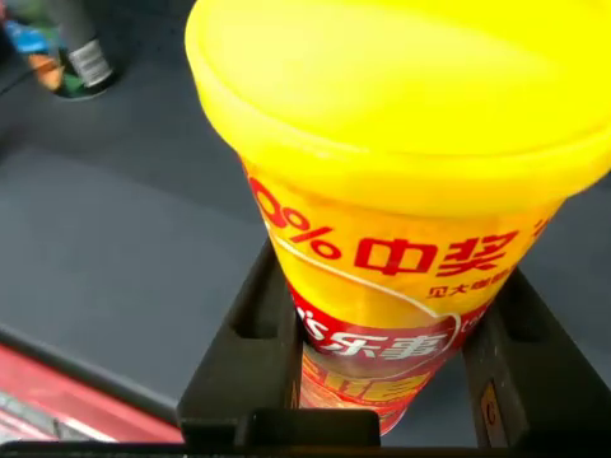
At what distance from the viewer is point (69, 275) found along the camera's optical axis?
0.307 m

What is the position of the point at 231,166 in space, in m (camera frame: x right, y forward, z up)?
(-0.062, 0.369, 0.054)

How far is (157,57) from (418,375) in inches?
18.18

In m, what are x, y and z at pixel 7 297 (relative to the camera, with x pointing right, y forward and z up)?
(-0.196, 0.299, -0.045)

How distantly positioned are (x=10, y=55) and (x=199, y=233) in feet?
1.046

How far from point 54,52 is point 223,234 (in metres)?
0.224

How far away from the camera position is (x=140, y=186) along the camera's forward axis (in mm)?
357

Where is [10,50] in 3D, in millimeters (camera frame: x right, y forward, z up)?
(-304, 469, 186)

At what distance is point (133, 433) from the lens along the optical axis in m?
0.256

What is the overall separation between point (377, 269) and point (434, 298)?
0.044ft

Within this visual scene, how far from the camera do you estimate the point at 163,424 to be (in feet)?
0.832

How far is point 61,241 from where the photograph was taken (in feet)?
1.068

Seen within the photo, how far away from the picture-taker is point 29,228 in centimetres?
33.3

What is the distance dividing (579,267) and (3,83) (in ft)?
1.796

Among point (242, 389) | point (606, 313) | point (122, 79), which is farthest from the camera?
point (122, 79)

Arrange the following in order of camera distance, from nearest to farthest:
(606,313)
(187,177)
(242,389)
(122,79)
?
1. (242,389)
2. (606,313)
3. (187,177)
4. (122,79)

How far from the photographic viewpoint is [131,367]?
266mm

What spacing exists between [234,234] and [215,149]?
0.320 ft

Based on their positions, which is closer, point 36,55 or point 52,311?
point 52,311

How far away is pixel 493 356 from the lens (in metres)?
0.080

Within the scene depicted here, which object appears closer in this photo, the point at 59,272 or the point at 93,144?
the point at 59,272

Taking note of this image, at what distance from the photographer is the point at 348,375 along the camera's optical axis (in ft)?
0.328

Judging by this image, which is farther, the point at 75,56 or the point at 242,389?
the point at 75,56
